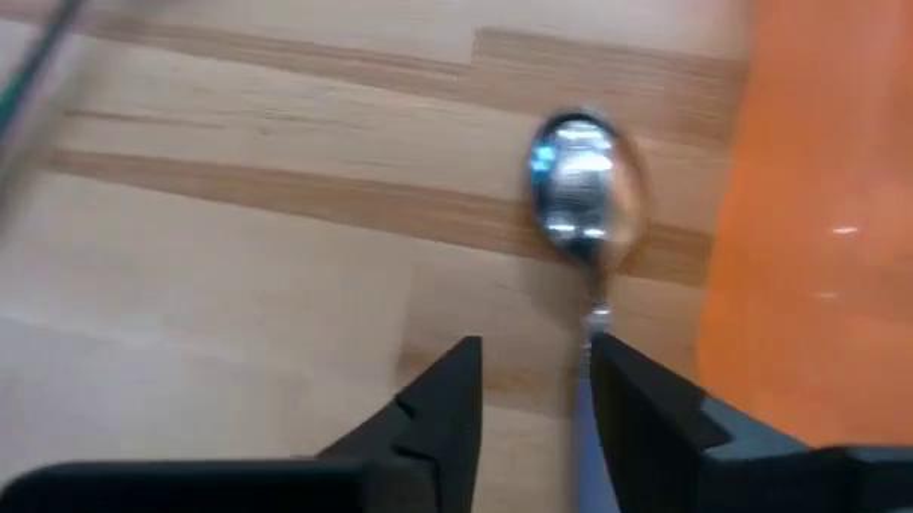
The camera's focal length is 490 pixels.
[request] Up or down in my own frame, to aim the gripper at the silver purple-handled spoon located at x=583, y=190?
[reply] For pointing at the silver purple-handled spoon located at x=583, y=190, the required vertical shift in gripper coordinates is up.
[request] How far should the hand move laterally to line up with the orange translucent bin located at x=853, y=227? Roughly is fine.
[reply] Probably 10 cm right.
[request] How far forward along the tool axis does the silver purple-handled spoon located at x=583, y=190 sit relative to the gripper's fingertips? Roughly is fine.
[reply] 4 cm in the pointing direction.
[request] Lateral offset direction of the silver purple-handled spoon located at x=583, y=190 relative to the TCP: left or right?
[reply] It's right for the silver purple-handled spoon located at x=583, y=190.
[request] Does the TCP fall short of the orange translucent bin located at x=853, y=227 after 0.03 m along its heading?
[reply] yes
